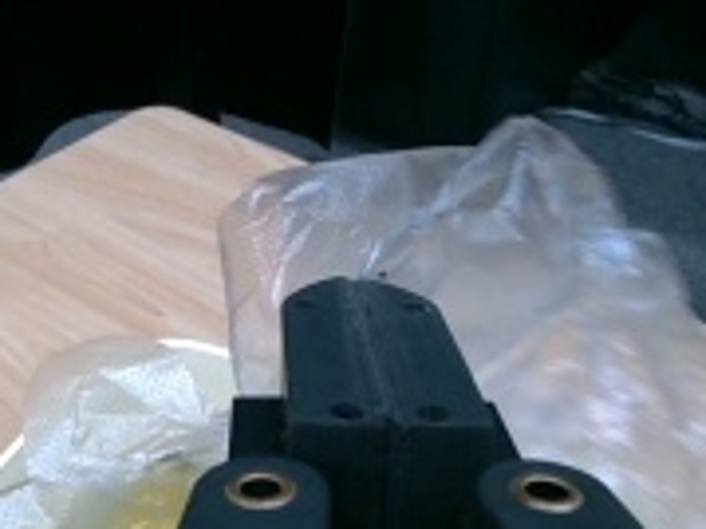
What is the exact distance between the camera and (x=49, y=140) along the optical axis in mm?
1618

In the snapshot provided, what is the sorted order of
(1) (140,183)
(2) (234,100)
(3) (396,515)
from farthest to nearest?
(2) (234,100) > (1) (140,183) > (3) (396,515)

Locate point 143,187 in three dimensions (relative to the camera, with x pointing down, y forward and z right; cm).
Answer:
(-5.1, 55.8, -13.8)

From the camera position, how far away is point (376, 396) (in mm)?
84

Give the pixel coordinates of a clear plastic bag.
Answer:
(550,294)

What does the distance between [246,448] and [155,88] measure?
1.644m

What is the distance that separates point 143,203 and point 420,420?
489 mm

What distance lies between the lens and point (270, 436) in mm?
88

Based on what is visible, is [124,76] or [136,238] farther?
[124,76]

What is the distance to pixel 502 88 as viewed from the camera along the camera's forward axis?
166.8cm

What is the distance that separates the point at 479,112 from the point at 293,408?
1578mm

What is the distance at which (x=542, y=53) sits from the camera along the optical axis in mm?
1778

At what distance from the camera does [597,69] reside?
2.157 m

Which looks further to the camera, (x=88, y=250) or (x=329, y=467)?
(x=88, y=250)

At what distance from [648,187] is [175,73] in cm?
98.1

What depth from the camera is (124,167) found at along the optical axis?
57.6 cm

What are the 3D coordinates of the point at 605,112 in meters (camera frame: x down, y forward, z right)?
(-0.353, 2.070, 0.583)

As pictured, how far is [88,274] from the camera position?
484 millimetres
